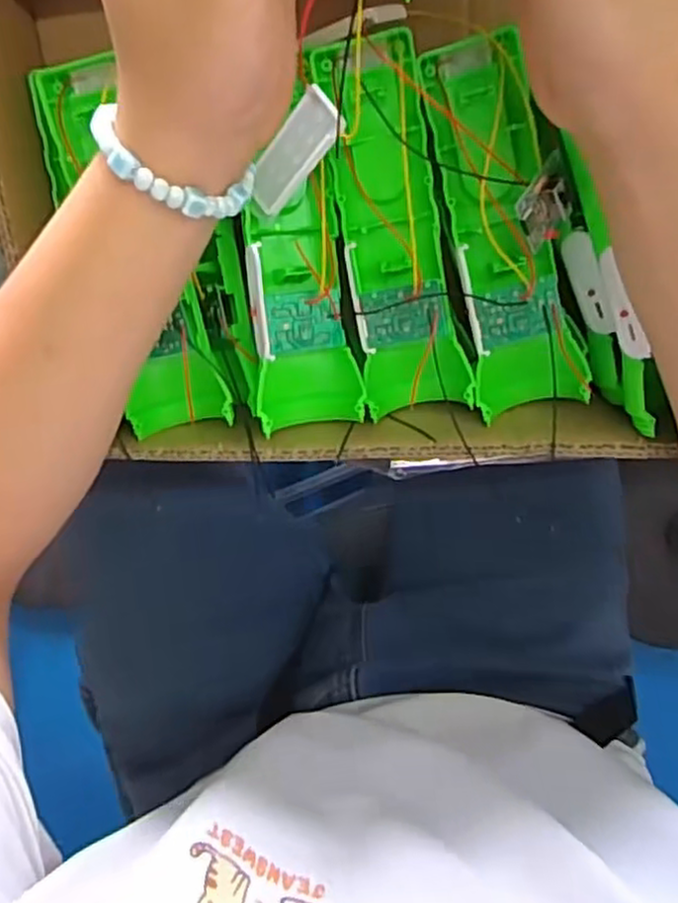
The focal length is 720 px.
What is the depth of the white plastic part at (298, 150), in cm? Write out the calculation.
Endpoints: (330, 101), (258, 208)
Real span ≈ 5.3 cm
Span in pixels = √((330 − 258)² + (208 − 101)²) = 129 px
Distance from the camera = focal length × real span / span in pixels = 720 × 5.3 / 129 = 29.6 cm
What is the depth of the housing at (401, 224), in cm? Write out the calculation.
Endpoints: (365, 38), (426, 403)
Real span ≈ 16.2 cm
Span in pixels = √((426 − 365)² + (403 − 38)²) = 370 px
Distance from the camera = focal length × real span / span in pixels = 720 × 16.2 / 370 = 31.5 cm
